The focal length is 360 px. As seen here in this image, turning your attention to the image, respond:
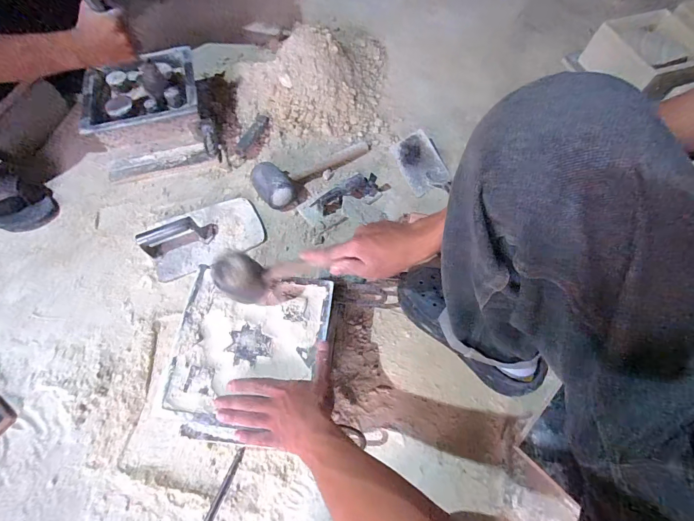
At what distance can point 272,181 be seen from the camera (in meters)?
0.735

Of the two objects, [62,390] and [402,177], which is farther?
[402,177]

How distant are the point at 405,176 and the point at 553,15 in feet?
2.864

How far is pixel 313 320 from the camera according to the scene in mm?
544

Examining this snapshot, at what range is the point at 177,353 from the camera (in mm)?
530

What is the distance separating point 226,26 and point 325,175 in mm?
729

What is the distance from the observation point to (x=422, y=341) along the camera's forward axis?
653mm

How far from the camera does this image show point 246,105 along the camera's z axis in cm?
90.0

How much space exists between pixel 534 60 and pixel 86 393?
134.2 centimetres

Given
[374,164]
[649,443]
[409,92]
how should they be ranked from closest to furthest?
1. [649,443]
2. [374,164]
3. [409,92]

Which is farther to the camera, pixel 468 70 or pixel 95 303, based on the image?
pixel 468 70

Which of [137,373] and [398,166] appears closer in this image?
[137,373]

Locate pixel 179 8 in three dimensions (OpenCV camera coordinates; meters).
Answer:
(-0.520, -0.784, 1.110)

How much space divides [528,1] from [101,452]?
164.6 centimetres

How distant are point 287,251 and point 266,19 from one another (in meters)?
0.865

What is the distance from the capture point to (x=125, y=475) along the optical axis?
0.582 meters

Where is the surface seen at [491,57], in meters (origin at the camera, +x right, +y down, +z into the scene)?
(0.413, -0.580, 1.021)

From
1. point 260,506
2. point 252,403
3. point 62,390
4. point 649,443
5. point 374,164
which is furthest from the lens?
point 374,164

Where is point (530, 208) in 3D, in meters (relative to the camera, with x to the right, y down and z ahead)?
(0.110, -0.031, 0.215)

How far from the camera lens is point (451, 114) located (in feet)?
3.161

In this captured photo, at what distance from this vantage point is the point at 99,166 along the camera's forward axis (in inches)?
33.24

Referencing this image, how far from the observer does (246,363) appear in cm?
52.1

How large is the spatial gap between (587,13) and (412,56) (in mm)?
659
